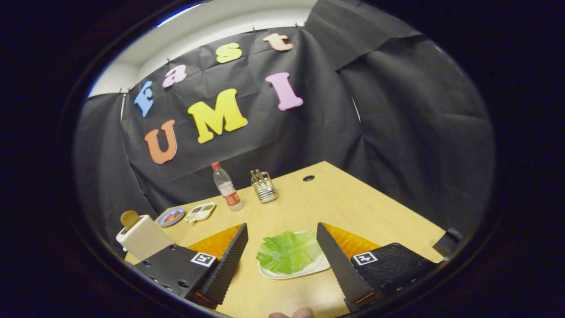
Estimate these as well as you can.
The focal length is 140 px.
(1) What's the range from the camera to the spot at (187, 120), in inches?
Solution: I'd say 29.5 in.
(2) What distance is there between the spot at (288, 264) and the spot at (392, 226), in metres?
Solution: Roughly 0.225 m in a straight line.
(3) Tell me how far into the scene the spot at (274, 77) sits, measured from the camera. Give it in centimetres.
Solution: Looks like 77.2 cm.
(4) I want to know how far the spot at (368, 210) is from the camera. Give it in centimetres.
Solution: Its depth is about 29.3 cm.
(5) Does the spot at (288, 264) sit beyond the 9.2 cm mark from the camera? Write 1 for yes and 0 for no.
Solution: 1
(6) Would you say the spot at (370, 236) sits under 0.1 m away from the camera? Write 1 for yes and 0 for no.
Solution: 0
